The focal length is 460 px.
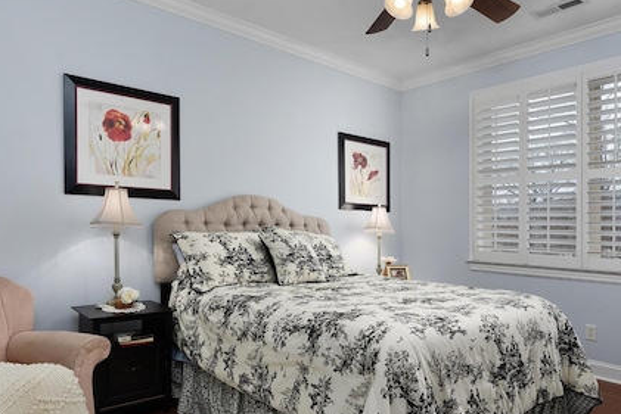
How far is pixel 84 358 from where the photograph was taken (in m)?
2.20

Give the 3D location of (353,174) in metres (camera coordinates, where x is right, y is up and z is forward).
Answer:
(0.44, 0.32, 4.69)

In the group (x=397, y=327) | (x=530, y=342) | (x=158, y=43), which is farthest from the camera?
(x=158, y=43)

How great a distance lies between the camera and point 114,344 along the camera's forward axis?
2.69 metres

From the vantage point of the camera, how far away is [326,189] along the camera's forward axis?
14.6ft

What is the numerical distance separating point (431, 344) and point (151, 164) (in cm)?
239

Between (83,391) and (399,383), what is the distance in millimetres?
1542

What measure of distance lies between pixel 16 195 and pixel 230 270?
1.32 m

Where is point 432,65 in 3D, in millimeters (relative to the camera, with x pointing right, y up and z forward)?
(1244, 1416, 4702)

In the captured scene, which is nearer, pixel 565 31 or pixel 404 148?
pixel 565 31

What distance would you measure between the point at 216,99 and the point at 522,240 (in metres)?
2.92

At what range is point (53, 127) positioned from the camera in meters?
2.94

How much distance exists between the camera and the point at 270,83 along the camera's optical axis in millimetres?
4059

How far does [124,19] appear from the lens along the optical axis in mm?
3285

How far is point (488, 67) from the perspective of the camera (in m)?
4.45

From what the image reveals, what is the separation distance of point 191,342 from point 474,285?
9.32ft

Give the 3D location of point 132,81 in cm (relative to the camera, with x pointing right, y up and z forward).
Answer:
(-123, 86, 329)

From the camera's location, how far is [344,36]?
4008mm

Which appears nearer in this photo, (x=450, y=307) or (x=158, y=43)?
(x=450, y=307)

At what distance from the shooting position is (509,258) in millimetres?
4149

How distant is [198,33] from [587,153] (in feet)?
10.6

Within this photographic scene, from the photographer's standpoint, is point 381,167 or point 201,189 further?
point 381,167

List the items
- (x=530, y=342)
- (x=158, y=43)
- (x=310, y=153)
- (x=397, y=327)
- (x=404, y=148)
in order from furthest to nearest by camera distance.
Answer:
(x=404, y=148)
(x=310, y=153)
(x=158, y=43)
(x=530, y=342)
(x=397, y=327)
